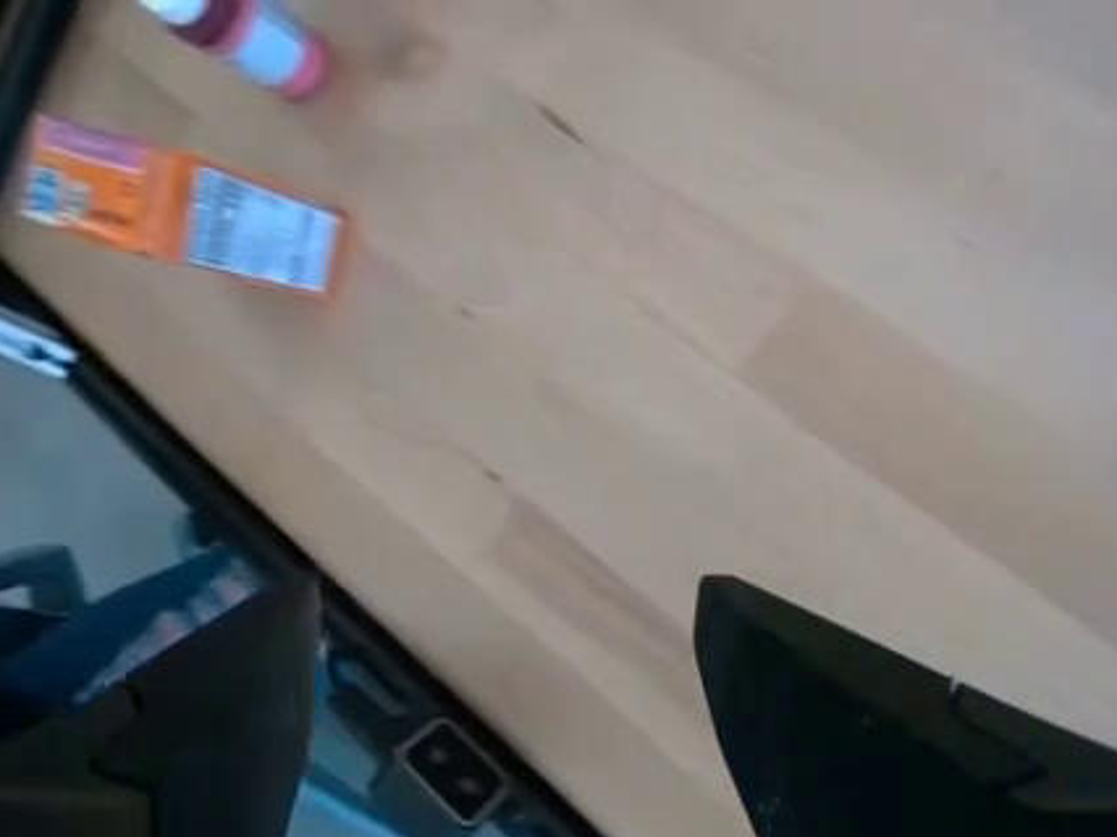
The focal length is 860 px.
To swap the orange packet seen at (184,216) and the wooden worktop seen at (861,342), which way should someone at the camera slide the wooden worktop seen at (861,342), left or right?
Left.
If you nudge a selection box from the wooden worktop seen at (861,342) to the orange packet seen at (184,216) on this image using arrow keys, do you press left or right?
Left.
